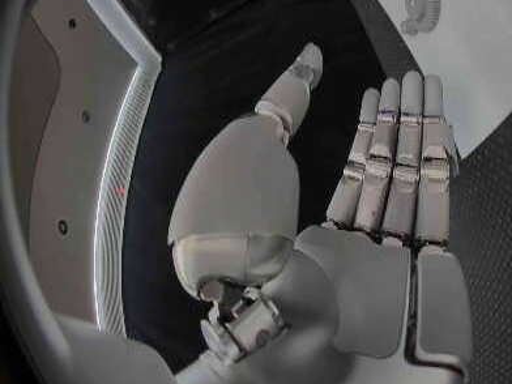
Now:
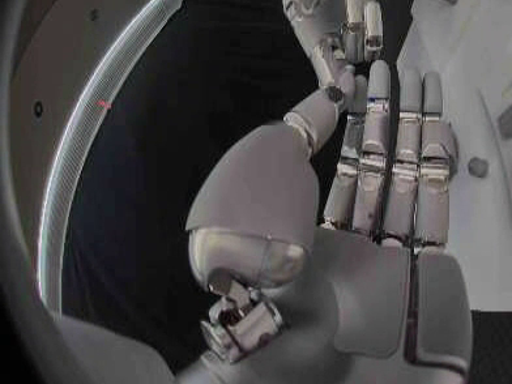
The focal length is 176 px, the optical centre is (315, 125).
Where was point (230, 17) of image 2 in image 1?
[207, 50]
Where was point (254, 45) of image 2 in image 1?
[236, 59]
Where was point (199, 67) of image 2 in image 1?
[195, 107]
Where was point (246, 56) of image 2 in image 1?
[233, 73]
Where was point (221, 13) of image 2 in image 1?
[198, 52]
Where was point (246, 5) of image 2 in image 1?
[218, 32]
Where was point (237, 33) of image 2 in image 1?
[218, 59]
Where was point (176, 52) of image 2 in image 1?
[171, 108]
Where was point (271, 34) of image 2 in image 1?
[248, 42]
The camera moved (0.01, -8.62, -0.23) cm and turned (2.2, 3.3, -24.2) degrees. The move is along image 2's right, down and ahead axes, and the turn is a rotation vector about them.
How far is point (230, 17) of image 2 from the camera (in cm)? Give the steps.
In image 1: (207, 50)
Lens distortion: too large to triangulate
Depth by eye ~ 118.9 cm
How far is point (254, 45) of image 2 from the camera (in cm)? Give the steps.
In image 1: (236, 59)
Lens distortion: too large to triangulate
Depth by eye ~ 106.5 cm
